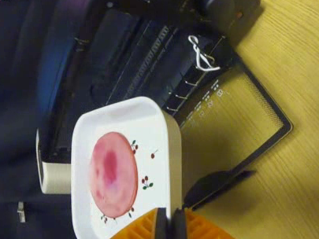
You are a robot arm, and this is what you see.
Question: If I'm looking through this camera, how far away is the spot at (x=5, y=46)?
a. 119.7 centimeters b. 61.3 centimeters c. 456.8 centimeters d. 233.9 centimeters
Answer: b.

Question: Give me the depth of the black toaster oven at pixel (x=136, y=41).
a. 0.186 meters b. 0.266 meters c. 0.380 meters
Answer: c.

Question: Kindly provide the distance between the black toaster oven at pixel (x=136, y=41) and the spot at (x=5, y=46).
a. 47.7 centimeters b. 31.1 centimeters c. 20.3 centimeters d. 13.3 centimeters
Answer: a.

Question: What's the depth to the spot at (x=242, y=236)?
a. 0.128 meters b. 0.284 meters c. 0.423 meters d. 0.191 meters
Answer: b.

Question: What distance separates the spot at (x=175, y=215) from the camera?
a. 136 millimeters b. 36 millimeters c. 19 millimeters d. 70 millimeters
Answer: a.

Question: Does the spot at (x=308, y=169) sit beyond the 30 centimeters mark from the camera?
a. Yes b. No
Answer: b.

